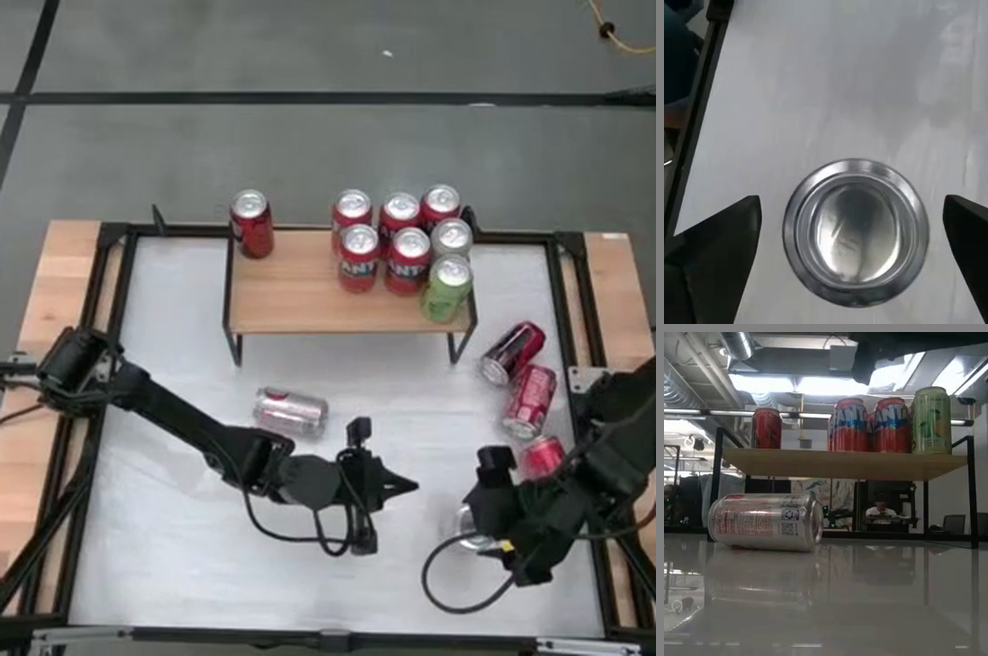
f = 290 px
Q1. What is the distance that the fingertips are from the upright silver-topped can located at (856, 229) in inches? Digits only.
A1. 0.5

